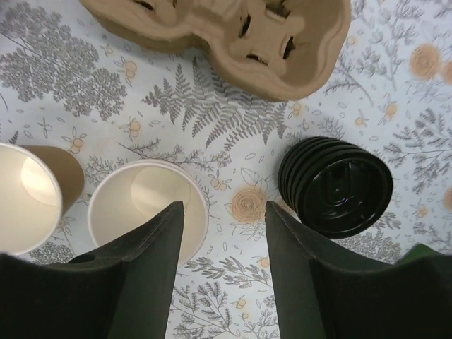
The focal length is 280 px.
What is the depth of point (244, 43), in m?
0.249
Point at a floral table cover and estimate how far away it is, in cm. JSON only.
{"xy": [83, 92], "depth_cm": 27.9}
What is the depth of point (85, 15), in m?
0.267
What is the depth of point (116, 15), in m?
0.192
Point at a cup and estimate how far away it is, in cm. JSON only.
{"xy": [52, 167], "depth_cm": 21.4}
